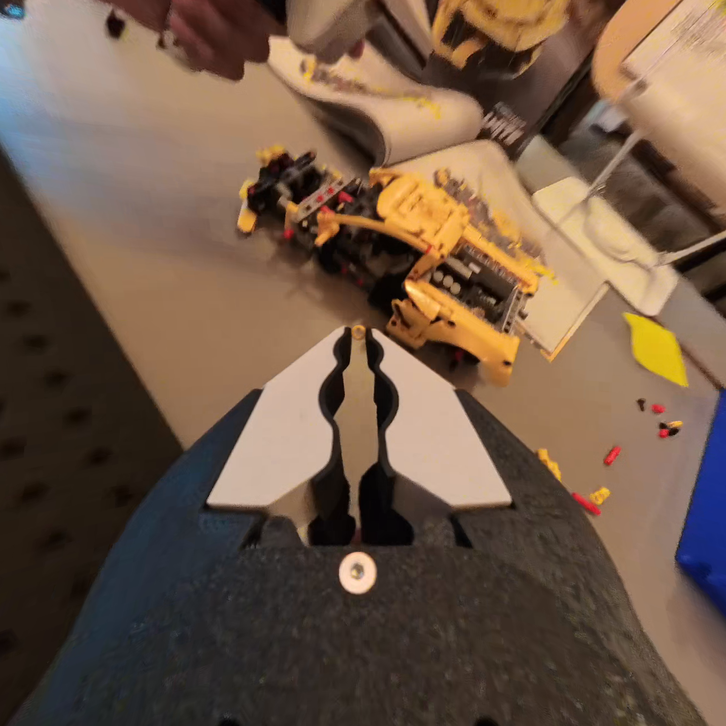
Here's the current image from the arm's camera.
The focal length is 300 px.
(1) How far does the camera sit from the surface at (530, 441)? I need it in cm. Answer in a sentence.
Solution: Measured from the camera, the surface at (530, 441) is 25 cm away.
(2) Where along the depth axis is the surface at (461, 520), counting from the camera? I need it in cm. Answer in a sentence.
Solution: From the lens, the surface at (461, 520) is about 6 cm away.
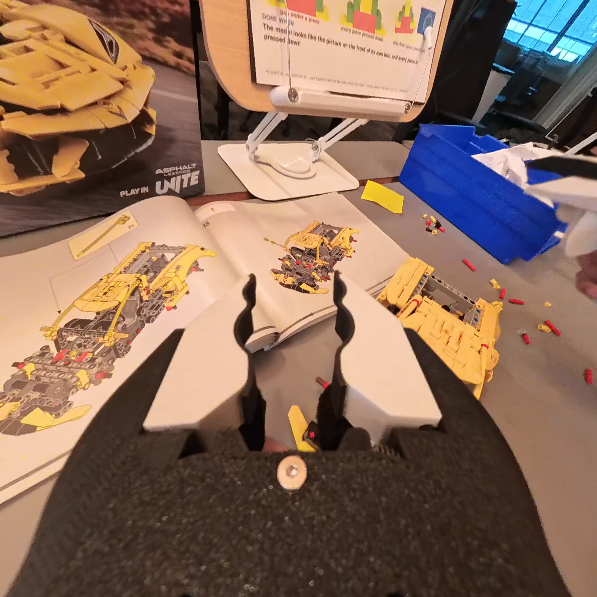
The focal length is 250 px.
(3) How far does the camera sit from the surface at (159, 163)? I need it in cm. Answer in a sentence.
Solution: Measured from the camera, the surface at (159, 163) is 28 cm away.
(4) Where along the depth axis is the surface at (119, 203), counting from the camera? I need it in cm. Answer in a sentence.
Solution: From the lens, the surface at (119, 203) is about 28 cm away.
